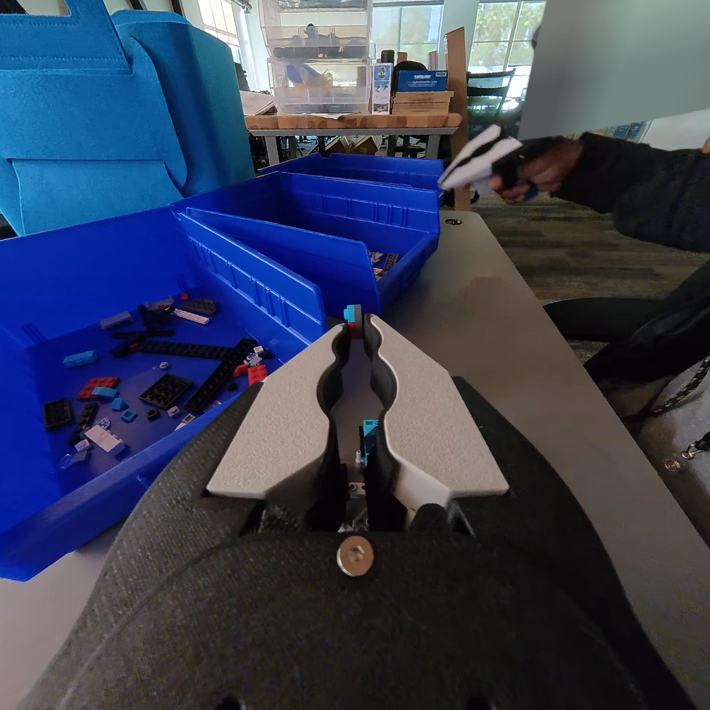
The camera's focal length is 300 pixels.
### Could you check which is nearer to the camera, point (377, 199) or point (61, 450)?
Point (61, 450).

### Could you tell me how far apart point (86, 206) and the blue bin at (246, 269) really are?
Approximately 12.7 in.

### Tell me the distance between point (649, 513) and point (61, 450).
Approximately 16.6 in.

